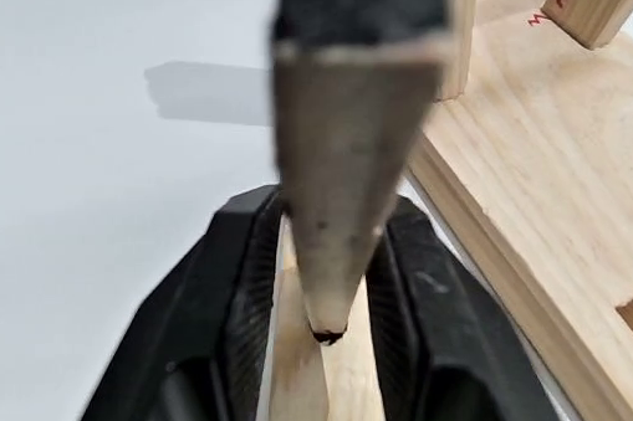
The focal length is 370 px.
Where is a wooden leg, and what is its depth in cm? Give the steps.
Pixel: (353, 127)
Endpoints: (274, 109), (429, 109)
Size in the image = 429 - 274 = 155 px
Real size: about 1.5 cm
Depth = focal length * real size / size in the image = 370 * 1.5 / 155 = 3.6 cm
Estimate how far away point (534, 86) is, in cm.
17.9
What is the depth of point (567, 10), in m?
0.19
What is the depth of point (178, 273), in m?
0.07
